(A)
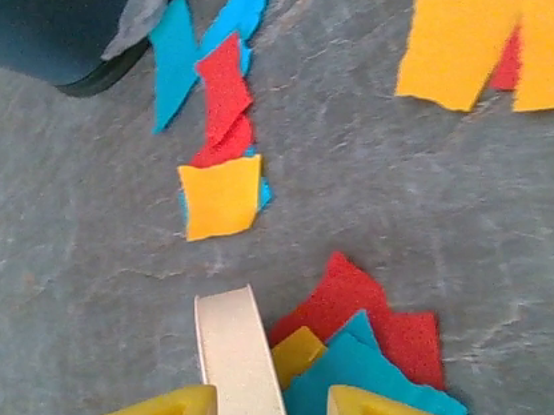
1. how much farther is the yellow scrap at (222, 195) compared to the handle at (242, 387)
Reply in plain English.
The additional distance from the camera to the yellow scrap at (222, 195), beyond the handle at (242, 387), is 9.7 centimetres.
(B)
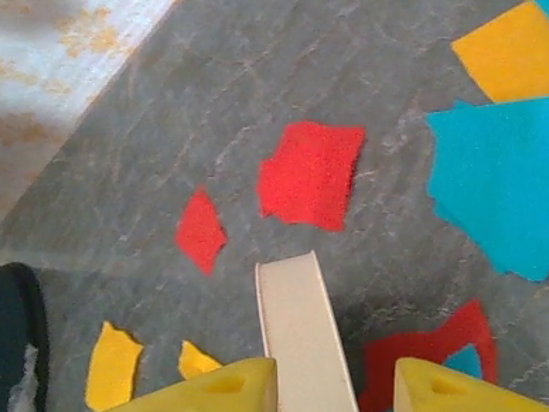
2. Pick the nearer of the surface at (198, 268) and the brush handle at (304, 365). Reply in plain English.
Between the brush handle at (304, 365) and the surface at (198, 268), the nearer to the camera turns out to be the brush handle at (304, 365).
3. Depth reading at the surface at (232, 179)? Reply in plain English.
Relative to the camera, the surface at (232, 179) sits at a depth of 33.6 centimetres.
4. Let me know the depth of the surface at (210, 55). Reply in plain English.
The image puts the surface at (210, 55) at a depth of 37.8 centimetres.
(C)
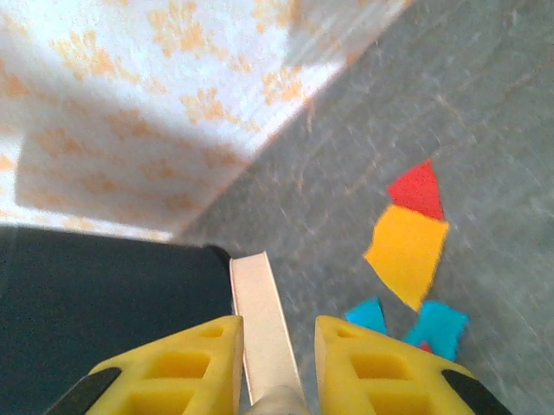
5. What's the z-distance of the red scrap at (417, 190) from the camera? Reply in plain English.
The red scrap at (417, 190) sits 26.3 centimetres from the camera.
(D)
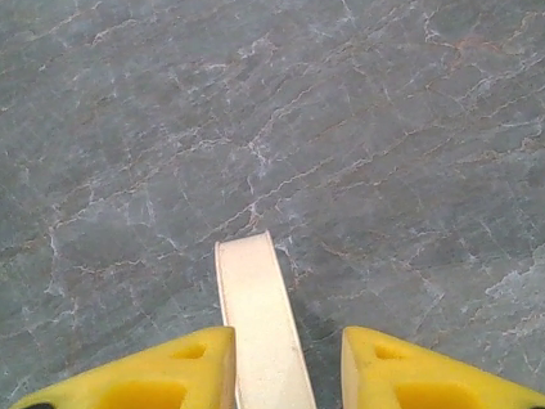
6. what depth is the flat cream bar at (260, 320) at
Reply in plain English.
The z-distance from the camera to the flat cream bar at (260, 320) is 17.2 centimetres.
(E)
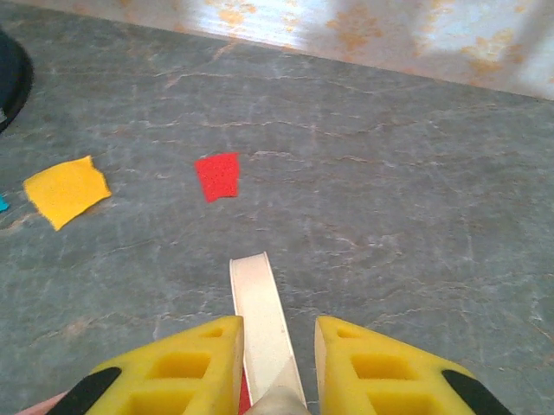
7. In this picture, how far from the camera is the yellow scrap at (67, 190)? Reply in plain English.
The depth of the yellow scrap at (67, 190) is 30.2 centimetres.
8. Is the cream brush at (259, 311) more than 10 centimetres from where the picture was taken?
yep
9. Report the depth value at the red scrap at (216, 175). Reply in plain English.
From where the picture was taken, the red scrap at (216, 175) is about 31.4 centimetres away.
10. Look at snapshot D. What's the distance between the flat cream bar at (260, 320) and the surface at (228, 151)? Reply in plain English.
The real-world distance between the flat cream bar at (260, 320) and the surface at (228, 151) is approximately 17.8 centimetres.
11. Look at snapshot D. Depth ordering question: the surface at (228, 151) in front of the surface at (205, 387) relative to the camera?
nope
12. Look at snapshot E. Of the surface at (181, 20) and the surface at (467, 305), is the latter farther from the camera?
nope
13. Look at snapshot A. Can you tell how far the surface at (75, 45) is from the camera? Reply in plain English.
The distance from the camera to the surface at (75, 45) is 31.5 centimetres.
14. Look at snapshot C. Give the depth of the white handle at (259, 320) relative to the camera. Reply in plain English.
The estimated depth of the white handle at (259, 320) from the camera is 15.8 centimetres.
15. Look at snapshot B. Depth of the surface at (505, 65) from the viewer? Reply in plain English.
The z-distance from the camera to the surface at (505, 65) is 20.9 centimetres.
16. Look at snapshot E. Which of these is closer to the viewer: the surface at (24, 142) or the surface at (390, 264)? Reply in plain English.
Measured from the camera, the closer of the surface at (24, 142) and the surface at (390, 264) is the surface at (390, 264).
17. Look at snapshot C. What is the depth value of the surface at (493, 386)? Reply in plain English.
The camera depth at the surface at (493, 386) is 19.9 centimetres.
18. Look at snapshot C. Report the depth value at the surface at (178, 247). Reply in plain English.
The image puts the surface at (178, 247) at a depth of 45.3 centimetres.
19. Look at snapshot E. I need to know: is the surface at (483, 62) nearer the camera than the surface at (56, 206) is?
nope
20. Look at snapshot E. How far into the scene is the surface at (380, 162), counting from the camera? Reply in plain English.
Along the camera's viewing axis, the surface at (380, 162) is 32.3 centimetres out.
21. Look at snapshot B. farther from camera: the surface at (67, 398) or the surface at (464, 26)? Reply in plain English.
From the camera's viewpoint, the farther of the surface at (67, 398) and the surface at (464, 26) is the surface at (67, 398).
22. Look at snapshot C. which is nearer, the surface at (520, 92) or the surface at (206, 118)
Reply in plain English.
Depth-wise, of the surface at (520, 92) and the surface at (206, 118), the nearer is the surface at (520, 92).
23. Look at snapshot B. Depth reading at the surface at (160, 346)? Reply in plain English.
The surface at (160, 346) is at a depth of 36.6 centimetres.
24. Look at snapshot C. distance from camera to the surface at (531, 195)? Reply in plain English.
The surface at (531, 195) lies at roughly 20.3 centimetres from the camera.
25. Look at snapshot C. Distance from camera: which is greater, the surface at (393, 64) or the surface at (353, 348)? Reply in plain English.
From the camera's viewpoint, the farther of the surface at (393, 64) and the surface at (353, 348) is the surface at (393, 64).
